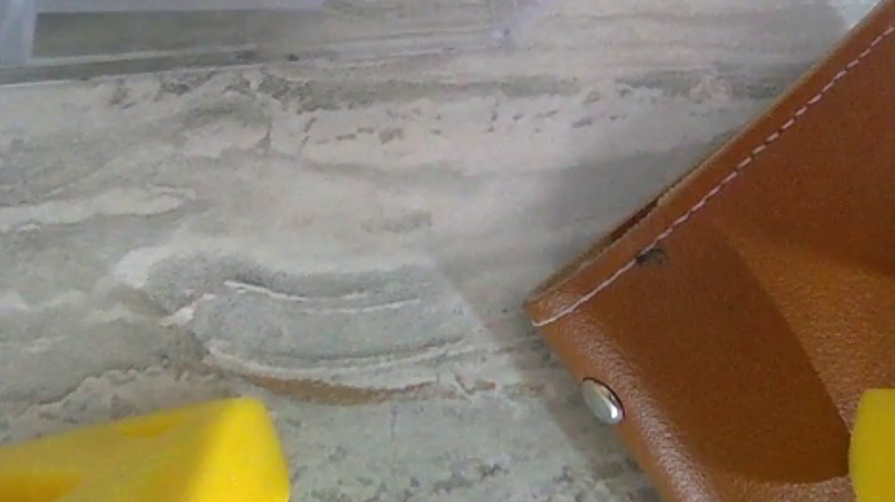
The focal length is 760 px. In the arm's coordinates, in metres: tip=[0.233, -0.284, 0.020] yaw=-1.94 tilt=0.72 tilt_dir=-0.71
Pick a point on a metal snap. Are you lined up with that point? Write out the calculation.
Metal snap: pixel (600, 403)
Going straight down, the gripper lands at: (533, 422)
Error right in the image ≈ 0.005 m
Error up in the image ≈ 0.003 m
Image right, in the arm's axes = (cos(yaw), sin(yaw)) = (cos(-1.94), sin(-1.94)) = (-0.361, -0.933)
Image up, in the arm's axes = (-sin(yaw), cos(yaw)) = (0.933, -0.361)
Move = error right · image right + error up · image up = 0.005 · (-0.361, -0.933) + 0.003 · (0.933, -0.361) = (0.001, -0.006) m
Target = tip + move = (0.233, -0.284) + (0.001, -0.006) = (0.234, -0.290) m
Distance to move = √(0.001² + (-0.006)²) = 0.006 m
Lined up (within 0.02 m)? 0.006 < 0.02, so yes
